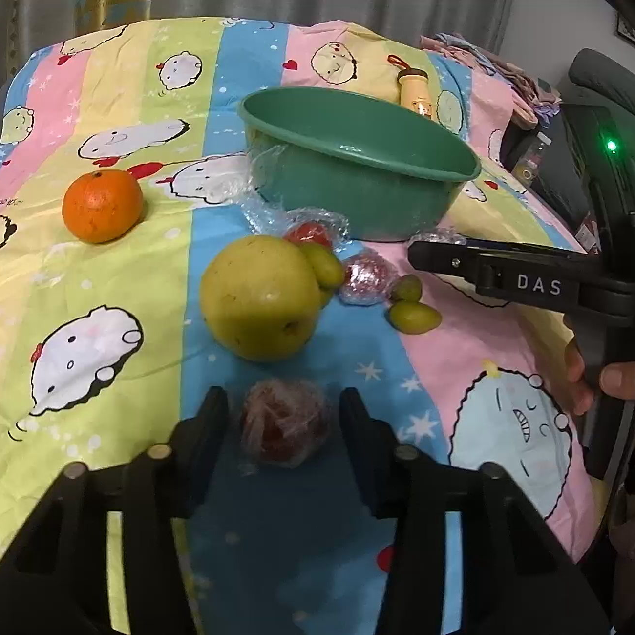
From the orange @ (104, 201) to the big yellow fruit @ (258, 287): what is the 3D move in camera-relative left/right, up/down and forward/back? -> 113 millimetres right / 67 millimetres down / 48 millimetres back.
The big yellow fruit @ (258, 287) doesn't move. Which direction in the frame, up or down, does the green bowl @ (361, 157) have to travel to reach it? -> Down.
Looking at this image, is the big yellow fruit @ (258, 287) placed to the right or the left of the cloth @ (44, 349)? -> Right.
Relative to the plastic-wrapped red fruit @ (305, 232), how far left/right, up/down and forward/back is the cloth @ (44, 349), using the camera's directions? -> 151 millimetres left / 67 millimetres down / 35 millimetres back.
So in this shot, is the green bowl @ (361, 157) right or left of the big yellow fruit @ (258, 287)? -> Right.
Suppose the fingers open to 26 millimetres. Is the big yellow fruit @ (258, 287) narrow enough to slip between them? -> No.
